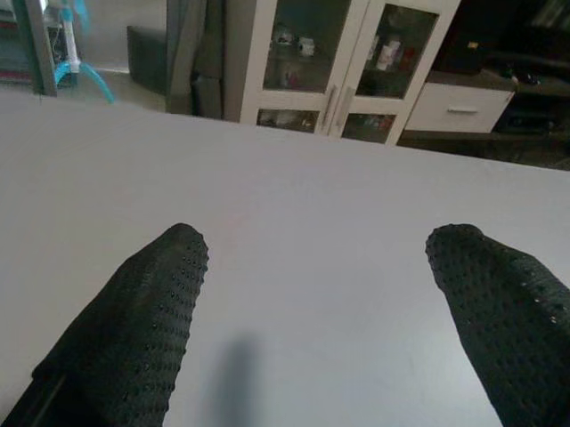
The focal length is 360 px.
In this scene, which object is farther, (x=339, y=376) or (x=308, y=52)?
(x=308, y=52)

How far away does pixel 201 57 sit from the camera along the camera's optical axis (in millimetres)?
1169

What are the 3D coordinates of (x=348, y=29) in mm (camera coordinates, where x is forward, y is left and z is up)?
(1035, -180, 525)

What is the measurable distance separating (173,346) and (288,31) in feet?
3.759

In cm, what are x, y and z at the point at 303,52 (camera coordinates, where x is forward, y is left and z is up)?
(111.7, -5.2, 49.3)

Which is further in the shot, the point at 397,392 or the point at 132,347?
the point at 397,392

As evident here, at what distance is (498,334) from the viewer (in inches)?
2.85

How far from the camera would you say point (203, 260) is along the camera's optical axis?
4.04 inches

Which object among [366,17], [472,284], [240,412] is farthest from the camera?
[366,17]

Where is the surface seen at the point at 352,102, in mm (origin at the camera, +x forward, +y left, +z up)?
(1190, -218, 359)

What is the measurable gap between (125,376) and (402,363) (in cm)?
20.0

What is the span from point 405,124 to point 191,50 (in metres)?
0.816

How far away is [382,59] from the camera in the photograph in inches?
46.97

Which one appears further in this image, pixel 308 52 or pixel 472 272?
pixel 308 52

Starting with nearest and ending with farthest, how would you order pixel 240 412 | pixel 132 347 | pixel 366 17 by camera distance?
pixel 132 347 → pixel 240 412 → pixel 366 17

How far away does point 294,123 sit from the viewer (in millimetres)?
1176

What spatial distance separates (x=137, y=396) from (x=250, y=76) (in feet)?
3.426

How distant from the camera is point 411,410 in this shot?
0.650 ft

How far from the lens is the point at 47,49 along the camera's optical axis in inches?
44.77

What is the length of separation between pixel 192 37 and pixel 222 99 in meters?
0.207

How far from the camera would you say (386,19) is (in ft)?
3.657

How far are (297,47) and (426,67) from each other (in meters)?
0.451

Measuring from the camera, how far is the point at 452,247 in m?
0.092
